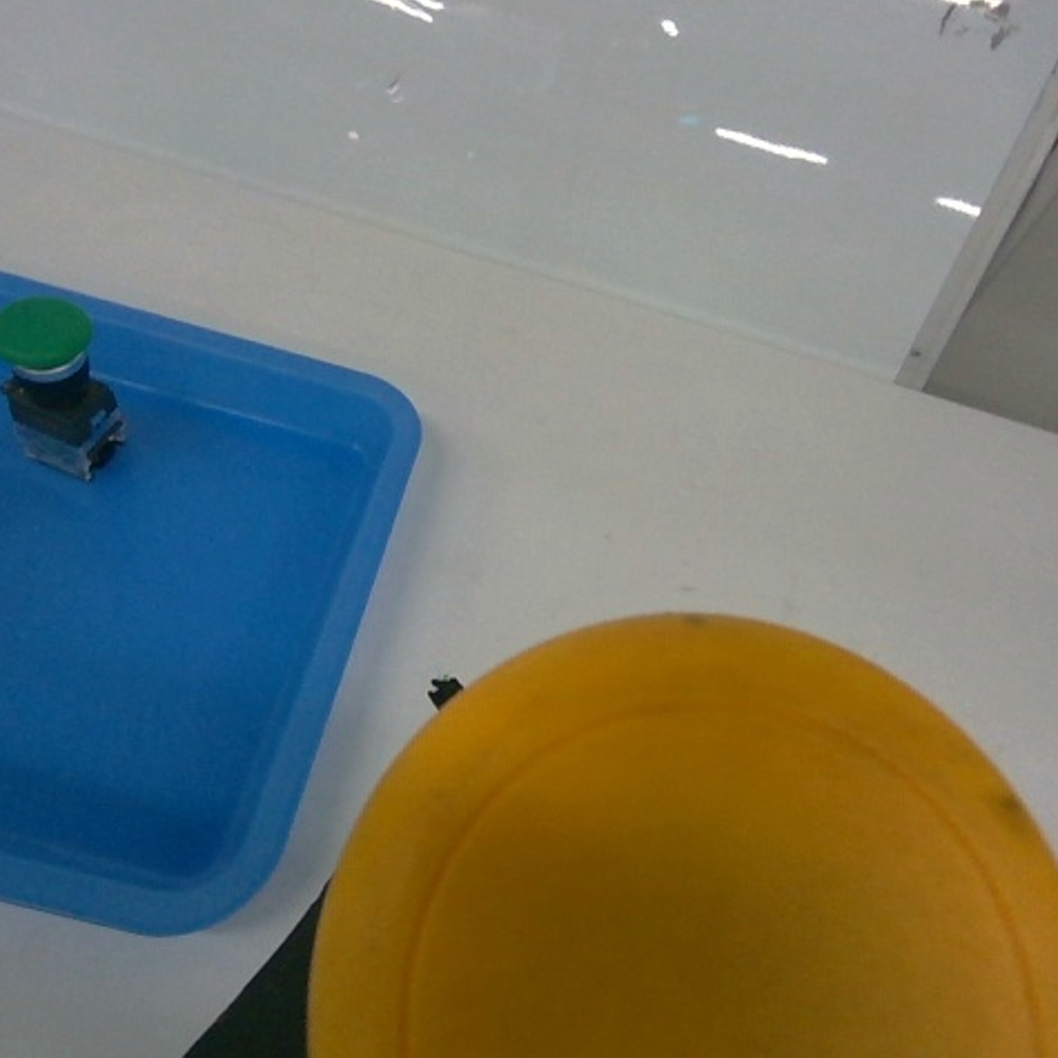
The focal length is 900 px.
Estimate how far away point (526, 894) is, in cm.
6.9
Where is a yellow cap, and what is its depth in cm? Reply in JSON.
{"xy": [682, 834], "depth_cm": 7.1}
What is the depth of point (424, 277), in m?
0.53
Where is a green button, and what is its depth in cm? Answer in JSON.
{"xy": [38, 332], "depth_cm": 34.2}
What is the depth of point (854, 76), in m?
0.49
